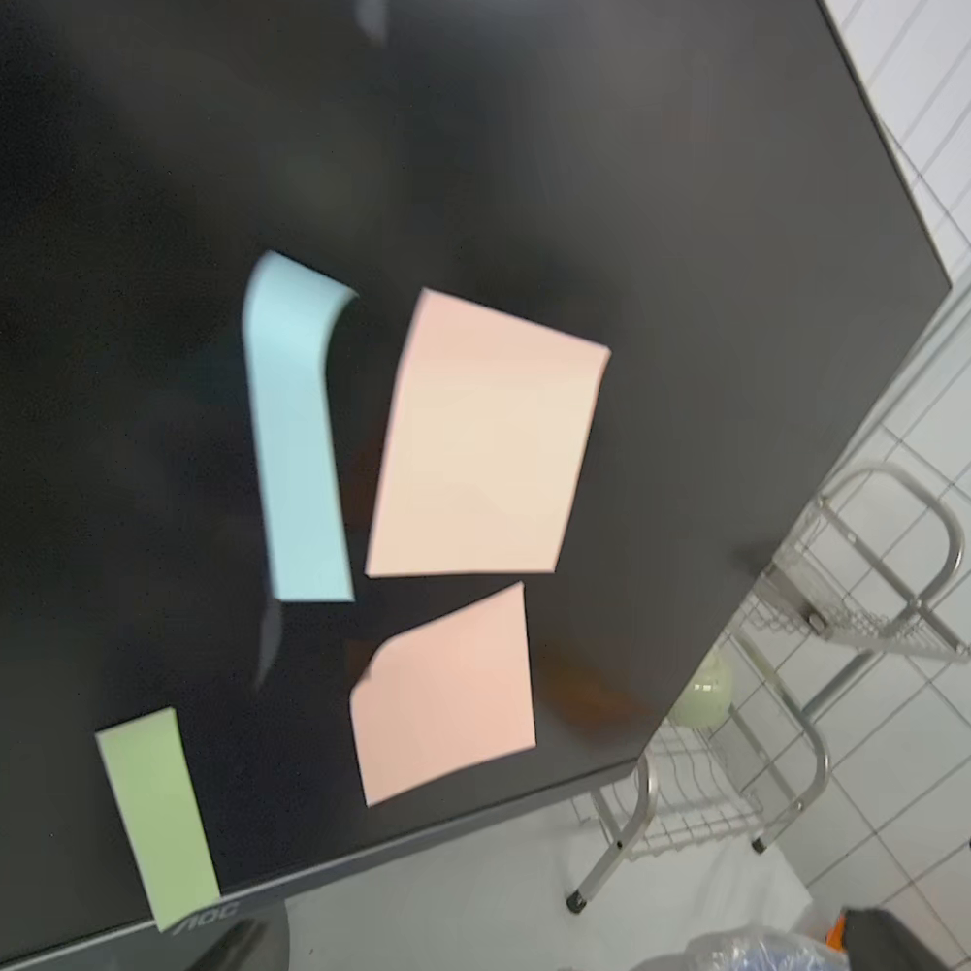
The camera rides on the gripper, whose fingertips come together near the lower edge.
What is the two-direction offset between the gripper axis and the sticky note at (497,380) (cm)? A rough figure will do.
left 1 / up 5
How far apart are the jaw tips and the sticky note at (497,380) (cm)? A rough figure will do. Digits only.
15
